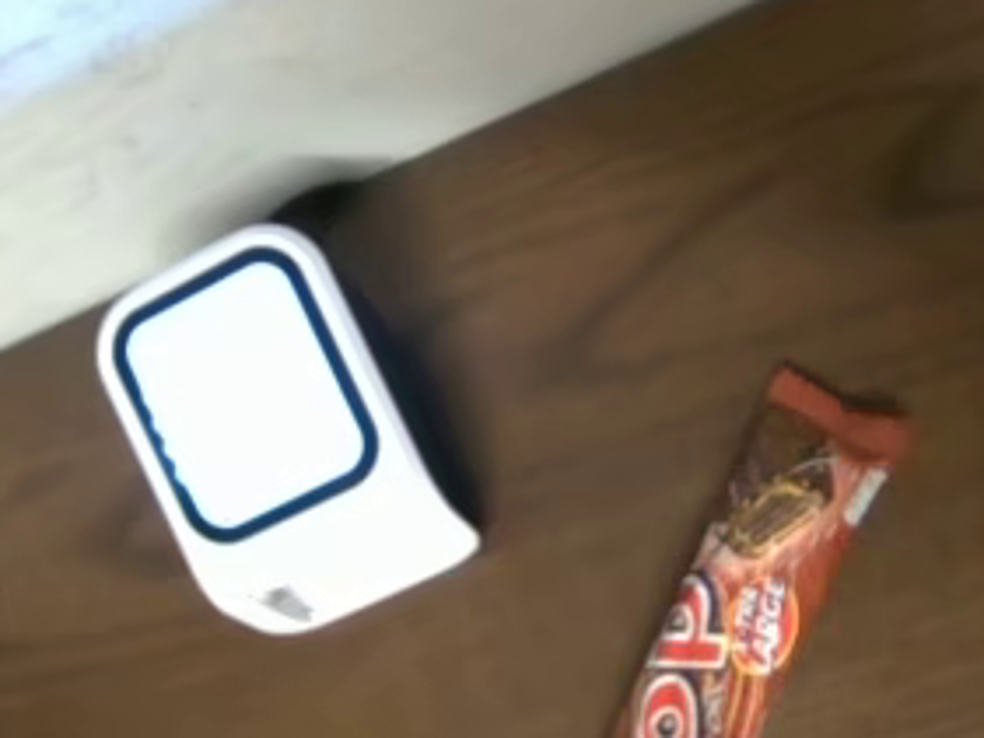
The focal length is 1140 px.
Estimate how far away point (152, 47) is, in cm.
36.4
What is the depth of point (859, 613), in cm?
37.1
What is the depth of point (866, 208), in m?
0.399
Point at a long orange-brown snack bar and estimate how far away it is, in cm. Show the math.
Pixel: (817, 459)
Opposite edges: (666, 616), (785, 669)
Size in pixels = sqrt((785 - 666)^2 + (669 - 616)^2) = 130 px
Real size ≈ 4.2 cm
Depth = focal length * real size / size in pixels = 1140 * 4.2 / 130 = 36.8 cm
